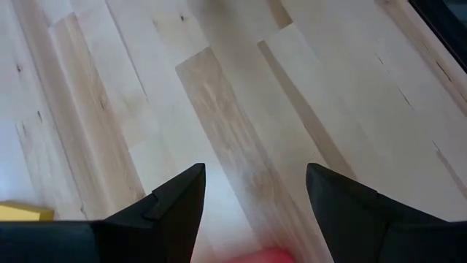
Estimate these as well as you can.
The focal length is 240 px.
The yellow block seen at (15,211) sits 30 cm from the gripper's fingertips.
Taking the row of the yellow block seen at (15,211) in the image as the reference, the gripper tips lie above it.
